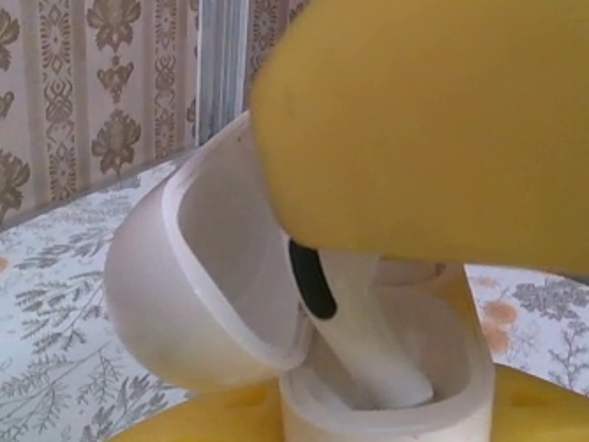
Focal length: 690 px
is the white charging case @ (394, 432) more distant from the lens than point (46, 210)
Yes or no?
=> No.
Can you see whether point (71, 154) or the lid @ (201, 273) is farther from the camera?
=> Point (71, 154).
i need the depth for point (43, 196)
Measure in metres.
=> Roughly 0.70 metres.
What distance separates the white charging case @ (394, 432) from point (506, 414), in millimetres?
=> Roughly 20 millimetres.
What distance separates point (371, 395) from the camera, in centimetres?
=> Roughly 7 centimetres.
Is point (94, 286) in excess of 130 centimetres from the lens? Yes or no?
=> No.
